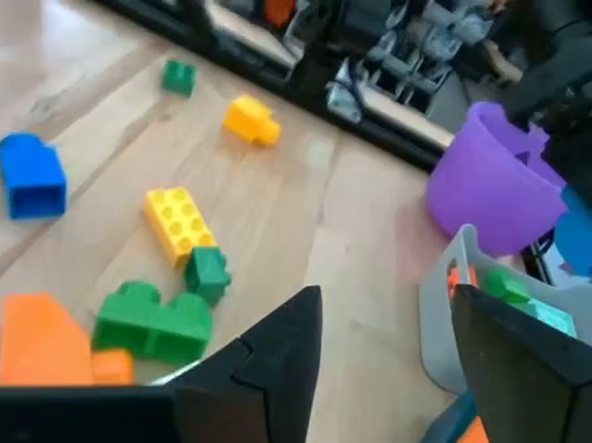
After a 30 cm push forward along its pointing axis, is the end effector still shy of the blue brick located at (34, 183)?
Nope.
Am I, at my fingertips, closer than 20 cm to the yellow brick located at (170, 210)?
Nope.
What's the approach distance from the fingertips to the purple cup? In cm, please. Reply in plain English.
About 33.5 cm.
